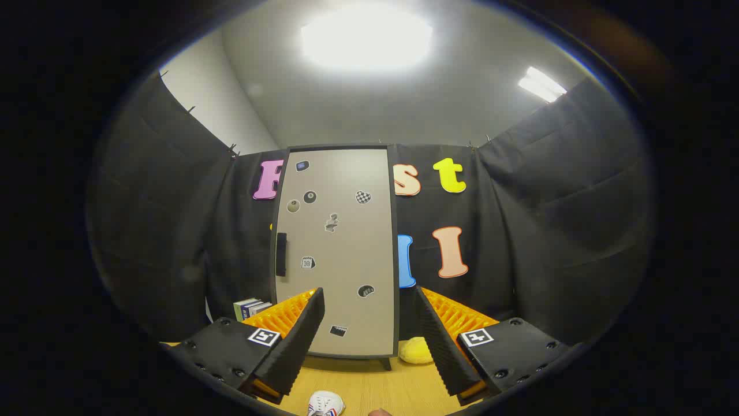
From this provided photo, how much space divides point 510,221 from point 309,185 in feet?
3.059

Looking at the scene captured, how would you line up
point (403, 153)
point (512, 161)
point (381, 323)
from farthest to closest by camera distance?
point (403, 153) → point (512, 161) → point (381, 323)

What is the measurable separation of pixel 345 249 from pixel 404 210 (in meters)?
0.613

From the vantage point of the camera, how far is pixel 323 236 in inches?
20.75

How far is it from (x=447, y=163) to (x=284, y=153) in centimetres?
111.7

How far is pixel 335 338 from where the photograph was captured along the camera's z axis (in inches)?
17.94

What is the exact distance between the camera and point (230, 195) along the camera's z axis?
1.048 meters

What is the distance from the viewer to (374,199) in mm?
562

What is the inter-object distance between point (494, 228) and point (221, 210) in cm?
168.6

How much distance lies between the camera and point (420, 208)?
3.448ft

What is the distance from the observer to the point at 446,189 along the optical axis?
105.0cm

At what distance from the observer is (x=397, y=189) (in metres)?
1.101

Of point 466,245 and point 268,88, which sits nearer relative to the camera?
point 466,245

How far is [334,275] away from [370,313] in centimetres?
16.5

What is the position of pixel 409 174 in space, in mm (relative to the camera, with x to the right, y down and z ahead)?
(211, -293, 1130)

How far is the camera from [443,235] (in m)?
0.965

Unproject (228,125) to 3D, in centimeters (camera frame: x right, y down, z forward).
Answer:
(-145.9, -103.3, 123.4)

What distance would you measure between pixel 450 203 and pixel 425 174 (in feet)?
0.873

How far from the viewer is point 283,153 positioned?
1175mm

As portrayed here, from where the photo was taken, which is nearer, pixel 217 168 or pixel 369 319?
pixel 369 319

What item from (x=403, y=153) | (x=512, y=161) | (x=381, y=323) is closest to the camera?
(x=381, y=323)

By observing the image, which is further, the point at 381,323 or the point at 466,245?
the point at 466,245

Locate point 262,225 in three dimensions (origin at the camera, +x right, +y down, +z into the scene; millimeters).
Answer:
(-682, 66, 1012)
